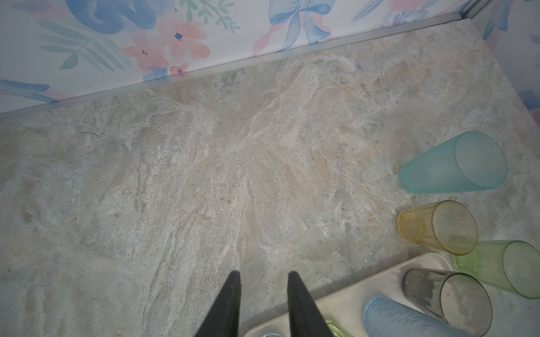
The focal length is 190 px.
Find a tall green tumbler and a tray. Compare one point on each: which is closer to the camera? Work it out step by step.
Tall green tumbler: at (464, 165), depth: about 26.6 cm
Tray: at (342, 305), depth: about 31.0 cm
Compare the depths: 26.6 < 31.0
Answer: tall green tumbler
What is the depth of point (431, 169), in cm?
30.6
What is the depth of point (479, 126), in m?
0.42
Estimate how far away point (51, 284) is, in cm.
28.5
